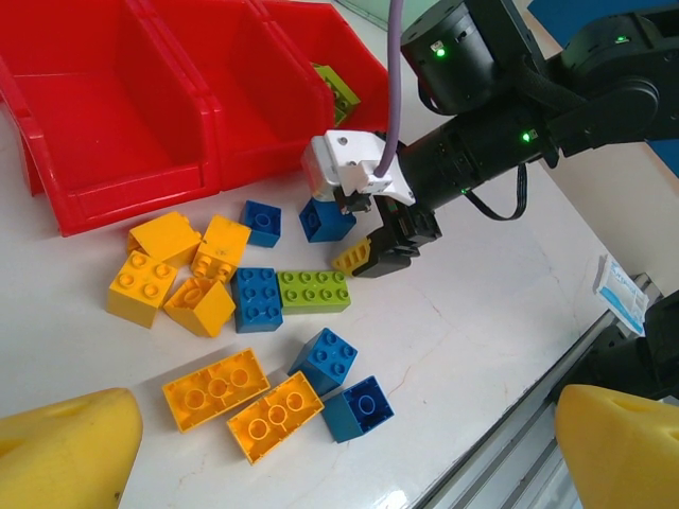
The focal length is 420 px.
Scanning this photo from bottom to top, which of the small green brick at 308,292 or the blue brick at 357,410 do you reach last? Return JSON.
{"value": "the small green brick"}
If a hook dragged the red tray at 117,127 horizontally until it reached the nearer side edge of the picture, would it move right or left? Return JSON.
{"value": "left"}
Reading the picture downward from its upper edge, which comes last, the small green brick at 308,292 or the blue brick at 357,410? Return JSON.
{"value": "the blue brick"}
